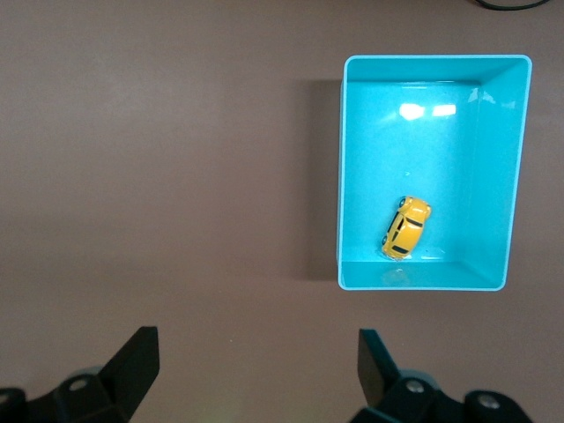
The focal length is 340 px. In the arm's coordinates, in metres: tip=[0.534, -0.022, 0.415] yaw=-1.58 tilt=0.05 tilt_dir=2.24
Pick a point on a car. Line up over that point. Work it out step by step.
Car: at (404, 233)
Going straight down, the gripper lands at: (284, 212)
Gap right in the picture ~ 0.190 m
Gap up in the picture ~ -0.030 m
Picture right, in the arm's axes = (cos(yaw), sin(yaw)) = (cos(-1.58), sin(-1.58)) = (-0.009, -1.000)
Picture up, in the arm's axes = (-sin(yaw), cos(yaw)) = (1.000, -0.009)
Move = gap right * picture right + gap up * picture up = 0.190 * (-0.009, -1.000) + (-0.030) * (1.000, -0.009) = (-0.032, -0.190) m
Target = tip + move = (0.534, -0.022) + (-0.032, -0.190) = (0.502, -0.212) m
Length of the move = sqrt((-0.032)**2 + (-0.190)**2) = 0.193 m
Lined up already (within 0.02 m)? 0.193 >= 0.02, so no
